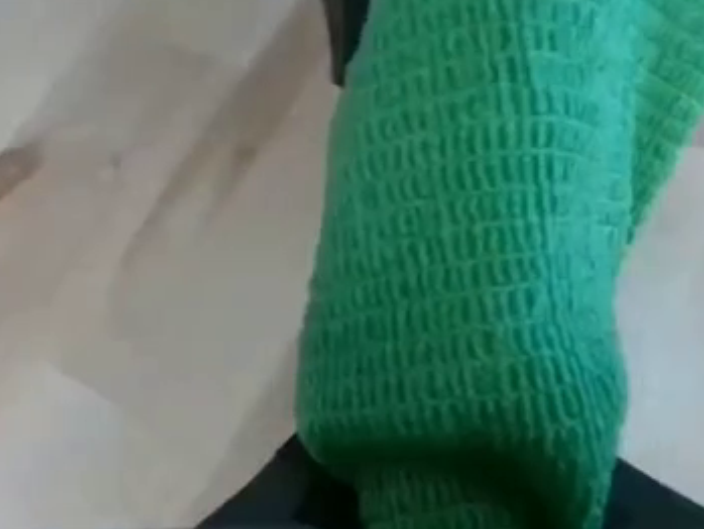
depth reading for the spot at pixel 483,303 ... 2.6 inches.
nearest pick (the spot at pixel 69,372, the spot at pixel 202,71) ... The spot at pixel 69,372.
viewer distance to the spot at pixel 440,103 ... 2.8 inches.
the spot at pixel 628,427 compared to the spot at pixel 662,45, nearer ... The spot at pixel 662,45.
direct distance the spot at pixel 662,45–the spot at pixel 440,103 ... 1.2 inches.
depth reading for the spot at pixel 366,57 ... 3.0 inches.
